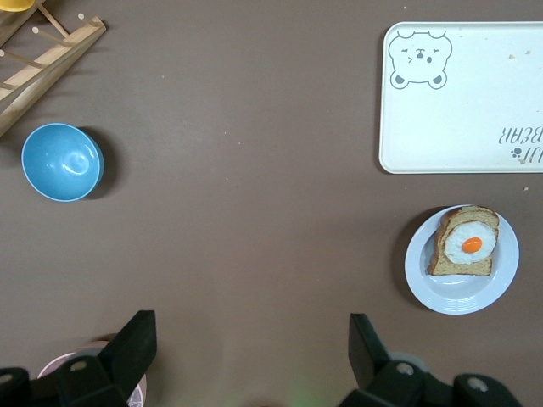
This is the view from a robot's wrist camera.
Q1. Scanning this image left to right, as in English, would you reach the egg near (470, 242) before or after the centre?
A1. After.

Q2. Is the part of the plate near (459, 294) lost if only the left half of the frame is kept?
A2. Yes.

